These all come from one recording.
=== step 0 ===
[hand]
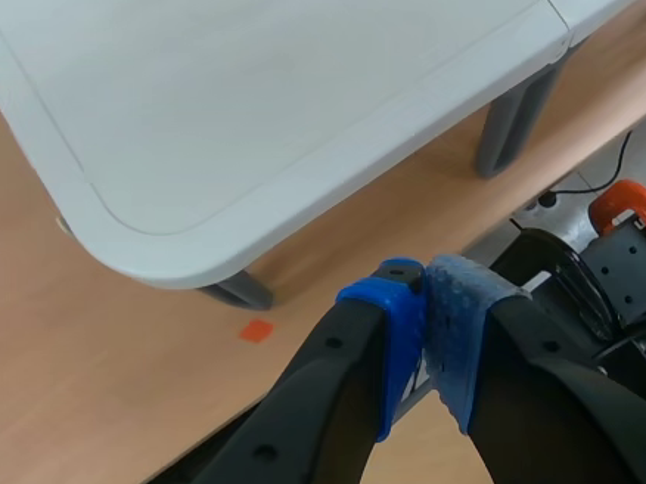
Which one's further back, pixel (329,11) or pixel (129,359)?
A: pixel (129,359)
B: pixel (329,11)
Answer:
A
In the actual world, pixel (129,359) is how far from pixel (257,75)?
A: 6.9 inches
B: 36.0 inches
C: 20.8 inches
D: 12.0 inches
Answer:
D
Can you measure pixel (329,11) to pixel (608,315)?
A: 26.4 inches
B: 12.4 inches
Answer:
B
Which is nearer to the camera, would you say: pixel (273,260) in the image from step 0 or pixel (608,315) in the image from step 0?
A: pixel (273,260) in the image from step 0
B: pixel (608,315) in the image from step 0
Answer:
B
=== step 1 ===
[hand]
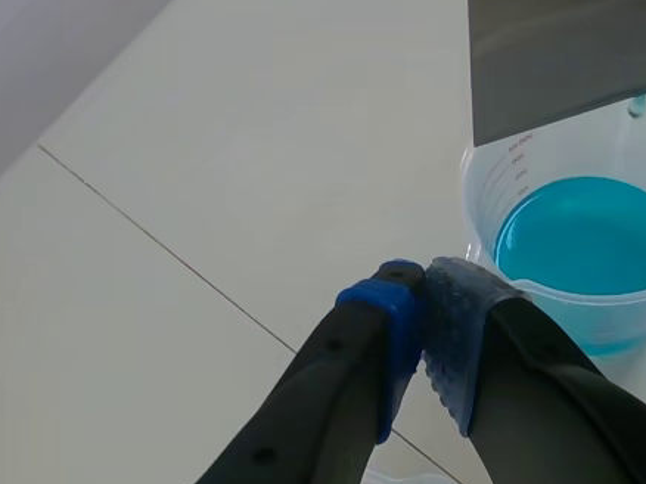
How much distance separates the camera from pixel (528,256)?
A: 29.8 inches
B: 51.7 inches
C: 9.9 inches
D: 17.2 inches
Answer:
C
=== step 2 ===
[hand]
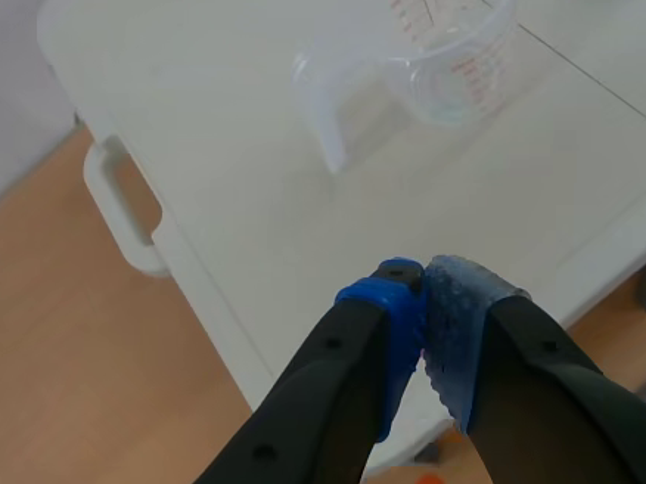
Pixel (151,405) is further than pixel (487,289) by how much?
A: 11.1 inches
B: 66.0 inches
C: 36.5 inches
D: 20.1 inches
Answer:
D
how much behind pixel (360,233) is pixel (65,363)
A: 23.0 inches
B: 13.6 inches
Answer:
B
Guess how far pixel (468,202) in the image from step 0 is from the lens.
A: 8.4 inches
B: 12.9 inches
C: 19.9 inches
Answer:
C
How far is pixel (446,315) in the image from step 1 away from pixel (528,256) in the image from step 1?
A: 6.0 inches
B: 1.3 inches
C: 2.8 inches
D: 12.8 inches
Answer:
A
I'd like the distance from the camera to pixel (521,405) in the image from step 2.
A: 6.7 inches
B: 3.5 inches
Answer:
B
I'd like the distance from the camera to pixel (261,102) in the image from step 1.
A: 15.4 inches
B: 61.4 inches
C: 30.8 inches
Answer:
A
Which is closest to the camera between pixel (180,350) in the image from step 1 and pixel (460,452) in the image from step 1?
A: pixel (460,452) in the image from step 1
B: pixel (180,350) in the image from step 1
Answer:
A
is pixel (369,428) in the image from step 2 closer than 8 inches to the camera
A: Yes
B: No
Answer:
A
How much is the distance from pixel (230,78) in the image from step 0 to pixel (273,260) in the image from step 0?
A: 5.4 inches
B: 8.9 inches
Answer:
B
